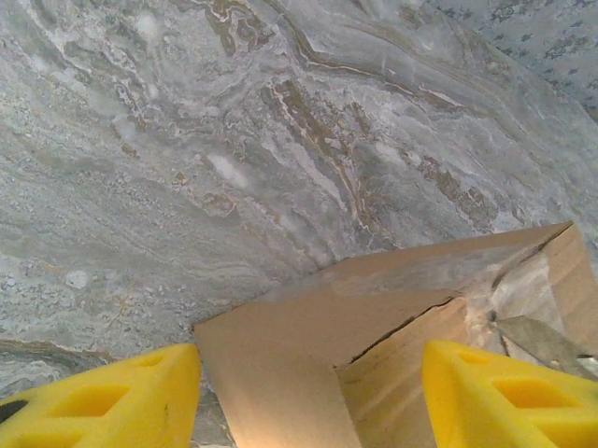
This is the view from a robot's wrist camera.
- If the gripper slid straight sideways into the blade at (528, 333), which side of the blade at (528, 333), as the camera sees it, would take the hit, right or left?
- left
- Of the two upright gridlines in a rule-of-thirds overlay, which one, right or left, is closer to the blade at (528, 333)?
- right
